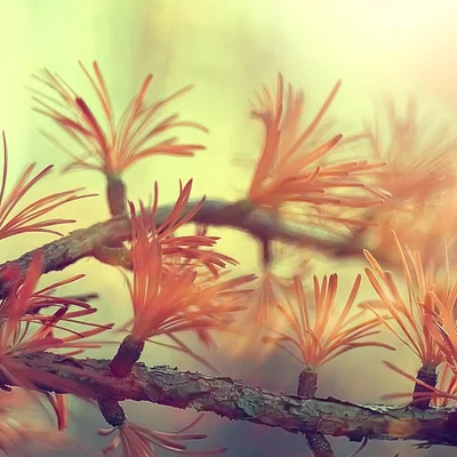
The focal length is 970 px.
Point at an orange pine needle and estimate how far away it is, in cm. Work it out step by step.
Pixel: (111, 130)
Endpoints: (33, 107), (202, 146)
Span in the image = sqrt((202 - 33)**2 + (146 - 107)**2) = 173 px
Physical span ~ 4.2 cm
Depth = focal length * physical span / span in the image = 970 * 4.2 / 173 = 23.5 cm
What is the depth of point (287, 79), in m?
0.241
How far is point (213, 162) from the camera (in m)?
0.238
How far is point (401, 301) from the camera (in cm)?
22.3
